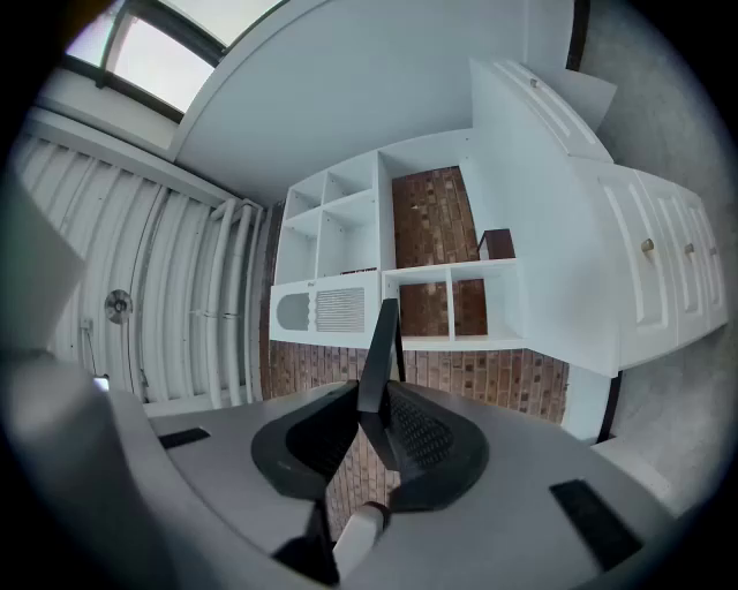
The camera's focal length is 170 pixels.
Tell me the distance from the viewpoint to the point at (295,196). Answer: ~105.6 centimeters
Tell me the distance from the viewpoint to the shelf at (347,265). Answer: ~103.2 centimeters
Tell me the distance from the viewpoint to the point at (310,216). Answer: ~91.6 centimeters
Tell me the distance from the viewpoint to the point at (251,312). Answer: ~137.0 centimeters
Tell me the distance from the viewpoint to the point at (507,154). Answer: ~41.0 centimeters
